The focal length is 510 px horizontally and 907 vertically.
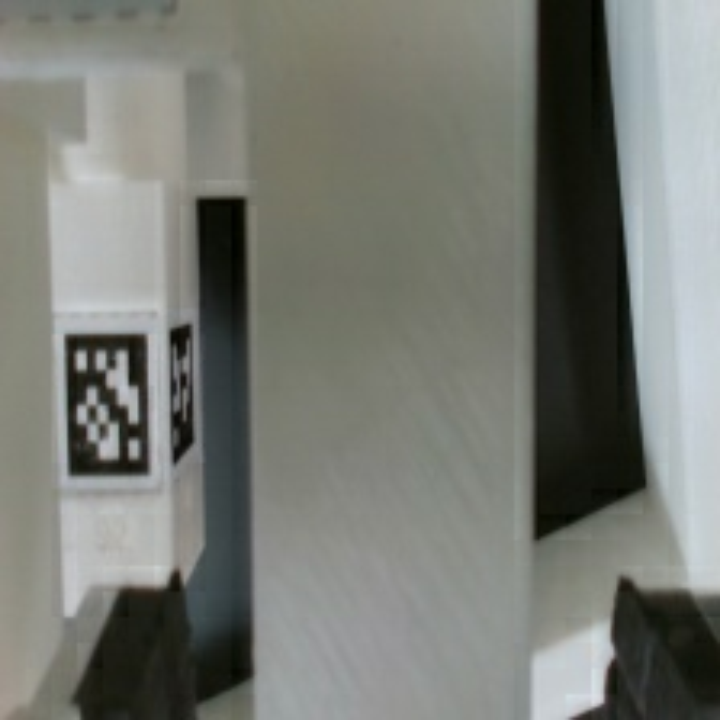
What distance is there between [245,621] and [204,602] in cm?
1.7

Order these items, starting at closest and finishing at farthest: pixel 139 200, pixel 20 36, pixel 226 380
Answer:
1. pixel 20 36
2. pixel 139 200
3. pixel 226 380

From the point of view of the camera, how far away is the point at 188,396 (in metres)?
0.145

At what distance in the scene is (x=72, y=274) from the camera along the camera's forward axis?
4.96 inches

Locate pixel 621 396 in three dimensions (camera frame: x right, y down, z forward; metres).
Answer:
(0.089, 0.008, 0.176)

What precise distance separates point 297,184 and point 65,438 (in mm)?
104

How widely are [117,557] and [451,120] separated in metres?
0.117

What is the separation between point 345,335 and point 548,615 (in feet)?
0.466

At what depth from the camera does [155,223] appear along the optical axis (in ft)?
0.417

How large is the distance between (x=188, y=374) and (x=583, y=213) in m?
0.124

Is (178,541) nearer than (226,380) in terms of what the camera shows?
Yes

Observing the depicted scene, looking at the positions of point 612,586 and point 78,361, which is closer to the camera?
point 78,361

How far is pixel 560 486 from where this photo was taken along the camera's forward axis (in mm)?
185

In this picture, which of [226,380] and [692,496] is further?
[226,380]

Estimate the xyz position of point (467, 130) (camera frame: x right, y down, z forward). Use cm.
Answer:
(1.1, -1.3, 5.3)

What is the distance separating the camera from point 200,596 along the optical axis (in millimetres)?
200

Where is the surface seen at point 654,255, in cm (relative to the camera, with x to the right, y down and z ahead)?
(8.2, -1.6, 14.5)

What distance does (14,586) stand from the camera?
2.88 inches

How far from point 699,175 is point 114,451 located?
0.505 ft

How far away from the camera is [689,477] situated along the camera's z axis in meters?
0.151

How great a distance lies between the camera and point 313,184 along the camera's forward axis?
0.176ft

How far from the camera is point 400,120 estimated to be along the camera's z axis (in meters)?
0.053

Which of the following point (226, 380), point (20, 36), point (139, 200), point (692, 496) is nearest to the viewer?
point (20, 36)
